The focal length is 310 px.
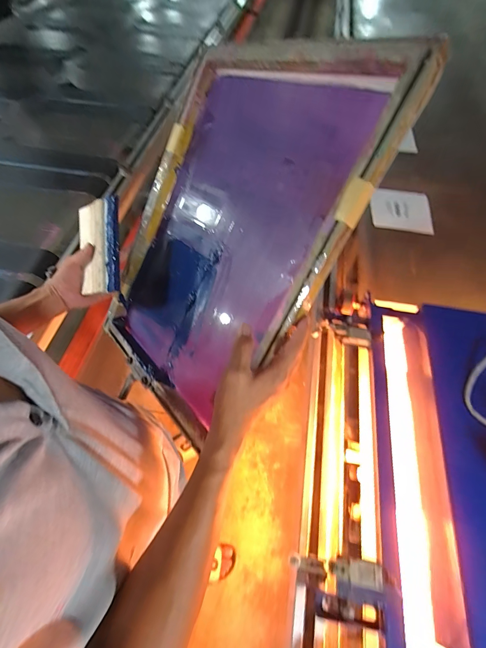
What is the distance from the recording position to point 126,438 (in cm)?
37.3

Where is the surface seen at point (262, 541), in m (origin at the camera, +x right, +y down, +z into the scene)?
(0.074, 0.822, 1.184)

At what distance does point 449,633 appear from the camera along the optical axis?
0.427 meters

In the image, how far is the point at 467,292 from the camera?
3.355 feet

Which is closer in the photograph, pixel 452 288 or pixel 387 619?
pixel 387 619

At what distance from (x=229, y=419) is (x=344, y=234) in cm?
24.1

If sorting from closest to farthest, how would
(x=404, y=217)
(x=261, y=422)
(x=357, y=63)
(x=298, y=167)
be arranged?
(x=357, y=63) → (x=298, y=167) → (x=404, y=217) → (x=261, y=422)

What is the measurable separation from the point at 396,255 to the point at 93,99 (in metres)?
1.300

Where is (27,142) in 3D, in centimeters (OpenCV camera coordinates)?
(-77.1, -65.2, 112.3)

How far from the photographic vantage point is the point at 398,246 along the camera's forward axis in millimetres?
1022

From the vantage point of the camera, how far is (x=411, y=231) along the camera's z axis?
99.8cm

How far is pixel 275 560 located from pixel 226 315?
1.107 metres

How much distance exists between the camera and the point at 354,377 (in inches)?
54.21

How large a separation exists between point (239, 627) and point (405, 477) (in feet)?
2.790

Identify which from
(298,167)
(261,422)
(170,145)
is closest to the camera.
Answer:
(298,167)

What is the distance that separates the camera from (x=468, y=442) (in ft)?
1.788

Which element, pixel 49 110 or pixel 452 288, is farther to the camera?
pixel 49 110

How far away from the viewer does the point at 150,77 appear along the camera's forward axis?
137.2 cm

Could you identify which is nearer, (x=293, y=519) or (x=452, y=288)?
(x=452, y=288)

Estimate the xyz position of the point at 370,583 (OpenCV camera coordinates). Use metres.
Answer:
(0.185, 0.375, 0.454)

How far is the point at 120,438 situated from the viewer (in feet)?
1.182

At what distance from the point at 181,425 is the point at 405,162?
48.96 inches

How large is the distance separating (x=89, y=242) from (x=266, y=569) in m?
1.242
